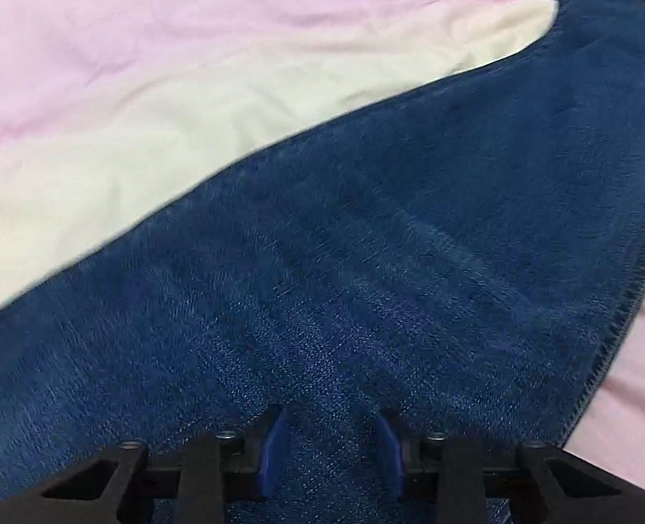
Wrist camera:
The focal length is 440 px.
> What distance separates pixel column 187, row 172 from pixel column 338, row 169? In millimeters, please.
71 millimeters
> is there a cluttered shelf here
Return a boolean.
False
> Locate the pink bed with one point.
column 93, row 35
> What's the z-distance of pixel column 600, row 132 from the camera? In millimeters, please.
205 millimeters
